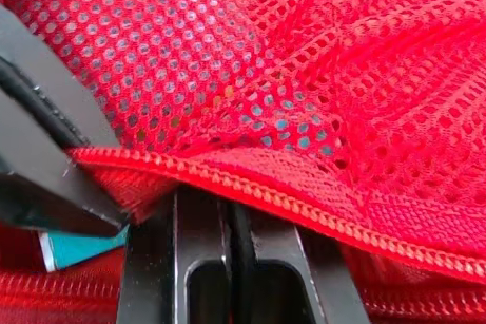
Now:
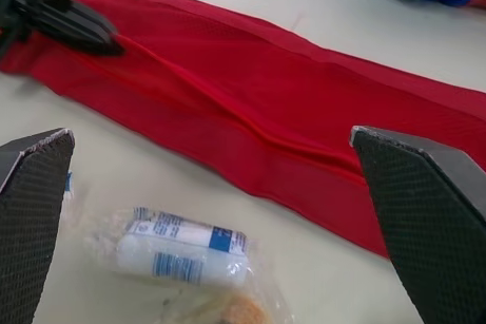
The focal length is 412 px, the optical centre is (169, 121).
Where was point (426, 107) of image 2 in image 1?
out of view
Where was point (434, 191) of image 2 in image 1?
on the gripper
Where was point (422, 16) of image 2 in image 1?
out of view
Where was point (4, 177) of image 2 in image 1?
on the gripper
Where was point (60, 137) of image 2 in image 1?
on the gripper
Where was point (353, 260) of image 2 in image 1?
out of view
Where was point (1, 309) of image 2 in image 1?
on the gripper
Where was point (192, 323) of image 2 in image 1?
out of view
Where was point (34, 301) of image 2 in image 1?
on the gripper
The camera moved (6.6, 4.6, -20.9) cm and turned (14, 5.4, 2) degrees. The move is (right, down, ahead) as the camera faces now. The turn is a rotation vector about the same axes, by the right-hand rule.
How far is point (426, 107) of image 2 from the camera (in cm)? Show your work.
In image 1: out of view, so can't triangulate
Estimated depth ~ 29.1 cm
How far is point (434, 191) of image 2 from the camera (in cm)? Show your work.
In image 1: it moves with the camera, so can't triangulate
Estimated depth ~ 7.0 cm
